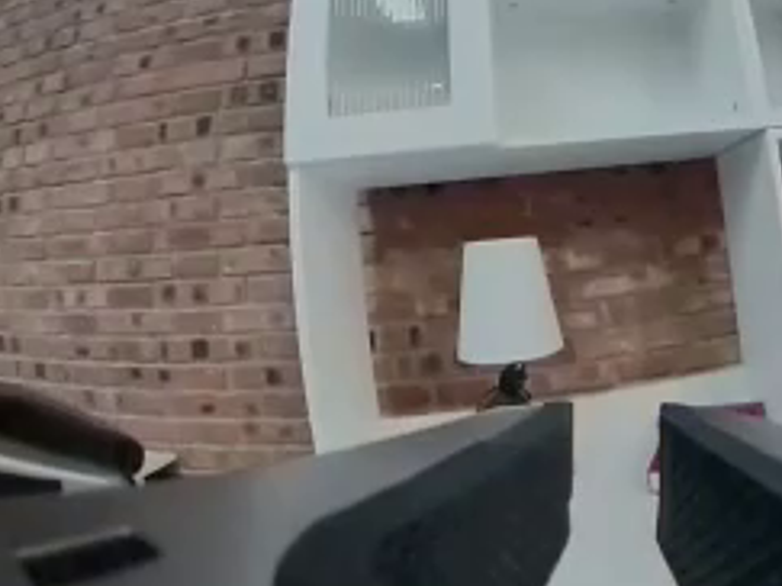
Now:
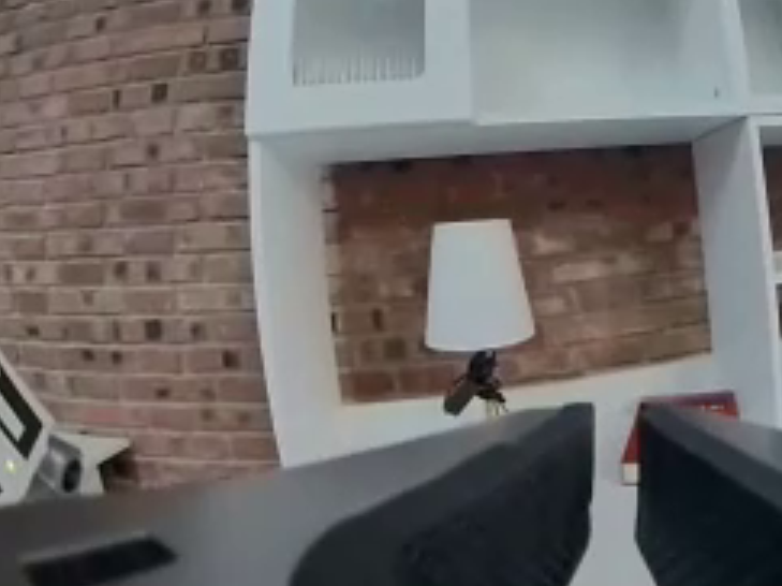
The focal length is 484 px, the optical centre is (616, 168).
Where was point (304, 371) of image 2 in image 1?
[343, 387]
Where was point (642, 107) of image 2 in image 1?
[660, 125]
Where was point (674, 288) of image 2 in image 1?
[703, 300]
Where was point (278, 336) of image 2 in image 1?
[317, 353]
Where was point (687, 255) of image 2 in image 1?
[714, 268]
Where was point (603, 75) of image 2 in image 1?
[625, 95]
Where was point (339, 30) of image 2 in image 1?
[370, 62]
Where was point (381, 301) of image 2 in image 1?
[418, 318]
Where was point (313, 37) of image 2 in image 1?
[346, 69]
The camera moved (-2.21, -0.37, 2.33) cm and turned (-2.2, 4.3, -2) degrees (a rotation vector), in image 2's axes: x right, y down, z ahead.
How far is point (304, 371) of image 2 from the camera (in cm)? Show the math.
Match in image 1: (343, 387)
Lens distortion: too large to triangulate
Depth by eye ≈ 61.2 cm
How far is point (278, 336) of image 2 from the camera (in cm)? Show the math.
Match in image 1: (317, 353)
Lens distortion: too large to triangulate
Depth by eye ≈ 54.7 cm
